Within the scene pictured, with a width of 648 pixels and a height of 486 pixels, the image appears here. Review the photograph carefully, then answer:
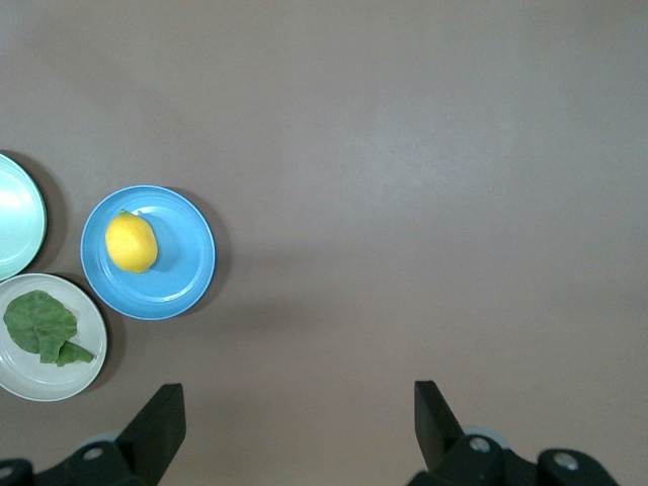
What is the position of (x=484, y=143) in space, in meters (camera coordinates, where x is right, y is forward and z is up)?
(0.227, 0.561, 0.146)

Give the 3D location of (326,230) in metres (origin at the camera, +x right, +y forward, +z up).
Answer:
(0.000, 0.580, 0.021)

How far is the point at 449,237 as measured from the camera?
57.6 centimetres

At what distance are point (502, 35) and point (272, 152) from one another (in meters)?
0.362

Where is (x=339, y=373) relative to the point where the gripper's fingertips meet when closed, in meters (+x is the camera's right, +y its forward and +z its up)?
(0.031, 0.438, -0.138)

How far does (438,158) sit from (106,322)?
0.560m

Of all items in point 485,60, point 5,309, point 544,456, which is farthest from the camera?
point 5,309

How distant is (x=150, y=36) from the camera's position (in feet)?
1.826

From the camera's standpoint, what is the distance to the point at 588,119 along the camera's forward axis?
0.553 meters

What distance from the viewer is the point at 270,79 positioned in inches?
22.01

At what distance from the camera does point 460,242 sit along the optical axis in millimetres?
577

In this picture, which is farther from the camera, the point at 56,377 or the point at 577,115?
the point at 56,377

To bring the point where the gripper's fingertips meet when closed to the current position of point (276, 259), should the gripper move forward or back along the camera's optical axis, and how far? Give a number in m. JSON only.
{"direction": "forward", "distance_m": 0.422}

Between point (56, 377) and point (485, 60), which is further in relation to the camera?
point (56, 377)

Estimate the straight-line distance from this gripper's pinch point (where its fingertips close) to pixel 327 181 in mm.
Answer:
436

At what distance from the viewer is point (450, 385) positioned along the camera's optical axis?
1.965 ft

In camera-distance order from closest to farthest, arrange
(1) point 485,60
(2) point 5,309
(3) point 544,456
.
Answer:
(3) point 544,456 < (1) point 485,60 < (2) point 5,309

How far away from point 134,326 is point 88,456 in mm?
558

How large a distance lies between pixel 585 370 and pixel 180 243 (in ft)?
2.101

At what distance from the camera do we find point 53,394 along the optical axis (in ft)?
1.945

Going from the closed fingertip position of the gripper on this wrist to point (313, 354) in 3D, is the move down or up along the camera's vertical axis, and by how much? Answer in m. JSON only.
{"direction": "down", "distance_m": 0.109}

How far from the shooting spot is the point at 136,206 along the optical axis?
0.573 m

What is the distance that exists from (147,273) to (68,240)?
134 mm

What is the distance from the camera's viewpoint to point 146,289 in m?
0.586

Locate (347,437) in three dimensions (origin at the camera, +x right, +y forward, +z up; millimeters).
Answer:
(33, 612, -304)

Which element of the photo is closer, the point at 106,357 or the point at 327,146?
the point at 327,146

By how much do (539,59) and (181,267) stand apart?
59.4cm
